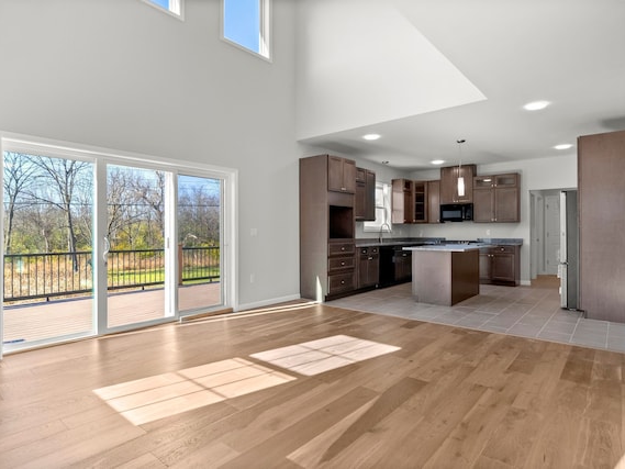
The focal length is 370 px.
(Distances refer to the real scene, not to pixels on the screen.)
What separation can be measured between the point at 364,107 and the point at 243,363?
388 centimetres

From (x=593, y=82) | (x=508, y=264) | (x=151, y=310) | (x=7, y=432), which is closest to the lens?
(x=7, y=432)

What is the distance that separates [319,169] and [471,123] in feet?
7.64

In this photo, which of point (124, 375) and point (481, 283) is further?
point (481, 283)

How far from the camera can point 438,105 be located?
4522mm

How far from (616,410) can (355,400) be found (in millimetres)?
1615

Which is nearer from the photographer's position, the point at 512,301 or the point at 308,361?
the point at 308,361

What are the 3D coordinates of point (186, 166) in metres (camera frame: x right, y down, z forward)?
(-1.63, -0.88, 4.70)

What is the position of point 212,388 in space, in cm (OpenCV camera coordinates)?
(-72, 111, 265)

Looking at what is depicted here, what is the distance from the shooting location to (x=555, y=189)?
24.2 feet

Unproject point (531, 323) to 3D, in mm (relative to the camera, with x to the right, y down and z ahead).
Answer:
(2627, 1069, 4399)

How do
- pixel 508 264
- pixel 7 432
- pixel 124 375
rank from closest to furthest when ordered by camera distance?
pixel 7 432, pixel 124 375, pixel 508 264

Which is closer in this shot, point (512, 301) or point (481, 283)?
point (512, 301)

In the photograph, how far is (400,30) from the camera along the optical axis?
479 cm

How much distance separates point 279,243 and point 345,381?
3390 mm

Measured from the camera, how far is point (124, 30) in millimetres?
4094

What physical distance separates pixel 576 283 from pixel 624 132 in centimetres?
203

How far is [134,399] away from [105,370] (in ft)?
2.36

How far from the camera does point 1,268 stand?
330 centimetres

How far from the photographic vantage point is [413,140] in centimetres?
608

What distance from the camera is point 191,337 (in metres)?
3.96

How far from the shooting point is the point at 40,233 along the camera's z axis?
3698mm

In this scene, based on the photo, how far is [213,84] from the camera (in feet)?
16.4
